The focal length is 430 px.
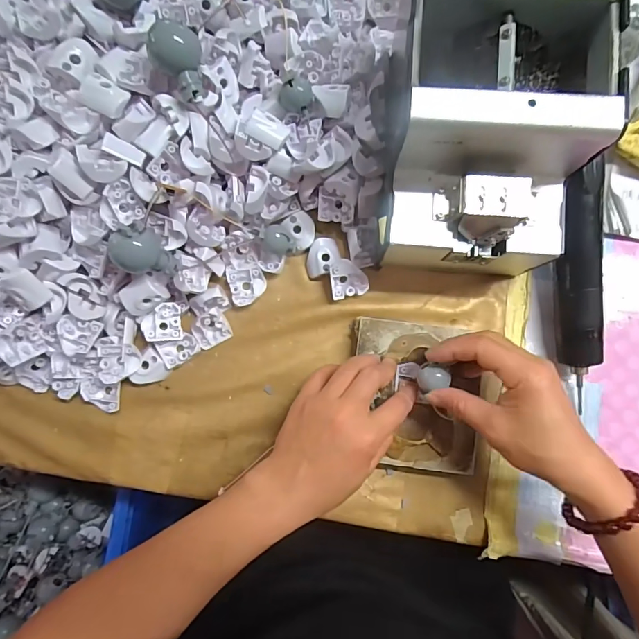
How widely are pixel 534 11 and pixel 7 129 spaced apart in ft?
1.256

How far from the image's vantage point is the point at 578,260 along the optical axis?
0.345 meters

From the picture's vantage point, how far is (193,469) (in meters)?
0.375

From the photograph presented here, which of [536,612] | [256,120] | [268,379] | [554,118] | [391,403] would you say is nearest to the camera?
[554,118]

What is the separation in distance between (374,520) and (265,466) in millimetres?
130

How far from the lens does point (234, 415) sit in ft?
1.232

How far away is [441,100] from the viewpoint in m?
0.255

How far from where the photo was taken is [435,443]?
1.132ft

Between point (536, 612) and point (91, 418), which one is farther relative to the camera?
point (536, 612)

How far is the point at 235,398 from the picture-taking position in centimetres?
37.8

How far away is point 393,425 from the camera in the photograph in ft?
0.980

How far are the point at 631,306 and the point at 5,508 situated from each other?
2.660 ft

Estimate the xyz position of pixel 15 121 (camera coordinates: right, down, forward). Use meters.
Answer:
(-0.230, -0.149, 0.327)

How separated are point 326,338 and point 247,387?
8.1 centimetres

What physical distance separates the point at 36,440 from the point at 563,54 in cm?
52.1

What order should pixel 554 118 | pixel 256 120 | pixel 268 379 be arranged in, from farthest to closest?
pixel 268 379, pixel 256 120, pixel 554 118

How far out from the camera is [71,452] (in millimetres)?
382

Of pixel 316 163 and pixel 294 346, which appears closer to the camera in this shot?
pixel 316 163

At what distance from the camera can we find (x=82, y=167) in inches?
12.29

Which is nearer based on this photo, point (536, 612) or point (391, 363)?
point (391, 363)

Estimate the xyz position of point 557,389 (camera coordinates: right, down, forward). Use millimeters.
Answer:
(147, 43, 268)

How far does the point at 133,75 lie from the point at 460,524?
0.443 m

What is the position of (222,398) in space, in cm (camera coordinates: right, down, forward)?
(-8.5, 6.9, 37.8)
